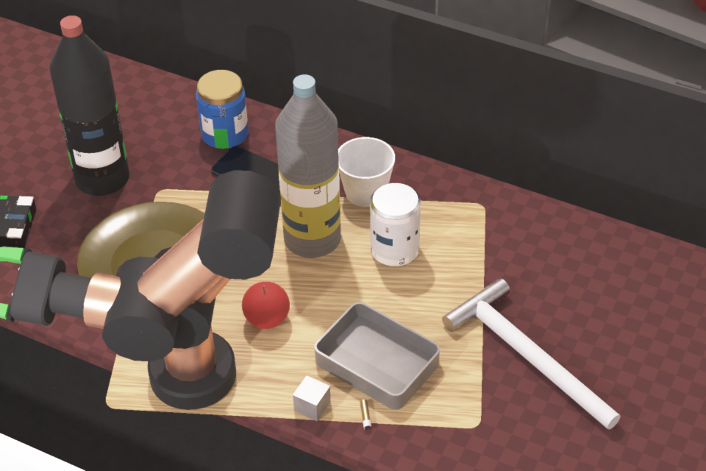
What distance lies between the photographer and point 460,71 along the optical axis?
2332mm

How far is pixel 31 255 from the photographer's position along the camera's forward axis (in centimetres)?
183.3

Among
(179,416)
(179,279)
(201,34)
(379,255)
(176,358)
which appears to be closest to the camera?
(179,279)

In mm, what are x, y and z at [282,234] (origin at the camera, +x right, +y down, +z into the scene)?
(-109, -2, 2173)

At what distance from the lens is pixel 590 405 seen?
6.295 feet

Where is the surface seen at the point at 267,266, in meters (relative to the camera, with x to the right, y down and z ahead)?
(-0.105, 0.037, 1.732)

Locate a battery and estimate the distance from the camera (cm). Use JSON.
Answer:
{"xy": [365, 414], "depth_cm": 192.7}

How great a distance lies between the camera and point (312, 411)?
75.71 inches

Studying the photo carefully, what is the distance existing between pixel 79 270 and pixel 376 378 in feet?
1.58

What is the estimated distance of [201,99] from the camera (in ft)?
7.37

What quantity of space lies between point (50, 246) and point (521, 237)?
2.360 feet

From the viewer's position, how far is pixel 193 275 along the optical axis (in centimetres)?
175.6

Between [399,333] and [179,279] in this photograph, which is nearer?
[179,279]

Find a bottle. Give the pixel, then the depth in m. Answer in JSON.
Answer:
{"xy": [309, 172], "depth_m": 2.008}

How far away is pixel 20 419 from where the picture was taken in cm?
304.5

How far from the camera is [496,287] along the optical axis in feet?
6.75

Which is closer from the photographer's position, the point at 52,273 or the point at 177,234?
the point at 52,273

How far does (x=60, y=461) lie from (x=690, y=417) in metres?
0.86

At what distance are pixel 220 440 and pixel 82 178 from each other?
37.49 inches
